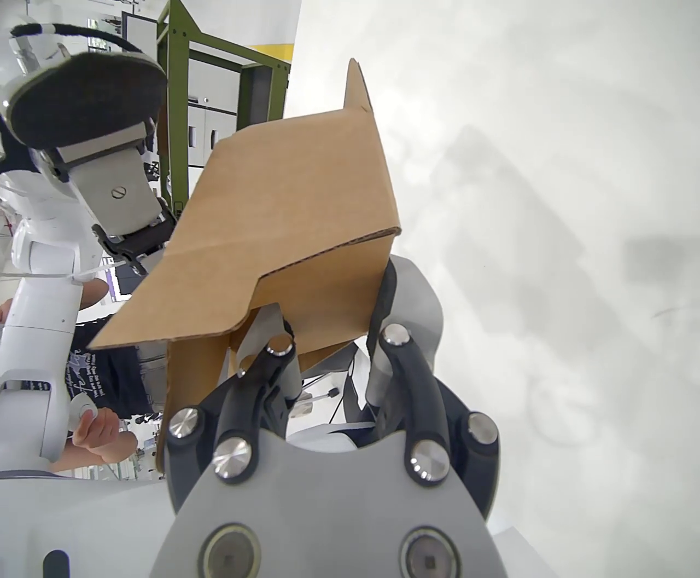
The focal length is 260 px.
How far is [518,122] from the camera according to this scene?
0.236 meters

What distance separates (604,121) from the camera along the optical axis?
18.6cm

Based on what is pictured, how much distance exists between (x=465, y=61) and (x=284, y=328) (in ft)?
1.100

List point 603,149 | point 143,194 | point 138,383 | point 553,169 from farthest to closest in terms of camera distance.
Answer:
point 138,383, point 553,169, point 603,149, point 143,194

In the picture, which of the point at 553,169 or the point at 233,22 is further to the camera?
the point at 233,22

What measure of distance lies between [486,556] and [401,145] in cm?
38.6

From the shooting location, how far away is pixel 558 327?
0.239 meters

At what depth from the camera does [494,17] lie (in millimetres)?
229

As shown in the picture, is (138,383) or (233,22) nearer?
(138,383)

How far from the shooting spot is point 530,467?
27.7cm

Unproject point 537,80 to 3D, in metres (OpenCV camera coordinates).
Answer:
(0.180, -0.179, 0.215)

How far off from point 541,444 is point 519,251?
0.212m

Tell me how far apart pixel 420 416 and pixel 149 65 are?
0.157 metres

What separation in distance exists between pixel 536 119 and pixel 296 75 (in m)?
0.459

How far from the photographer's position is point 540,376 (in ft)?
0.848

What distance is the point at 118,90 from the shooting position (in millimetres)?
97

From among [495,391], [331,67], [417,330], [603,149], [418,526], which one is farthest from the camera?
[331,67]

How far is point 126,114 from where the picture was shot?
109 millimetres

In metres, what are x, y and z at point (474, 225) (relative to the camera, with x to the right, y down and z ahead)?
(0.153, -0.061, 0.290)

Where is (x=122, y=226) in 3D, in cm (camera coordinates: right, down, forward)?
(-14.2, -3.4, 16.8)

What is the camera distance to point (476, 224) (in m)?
0.287

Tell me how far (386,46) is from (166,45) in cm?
70.9
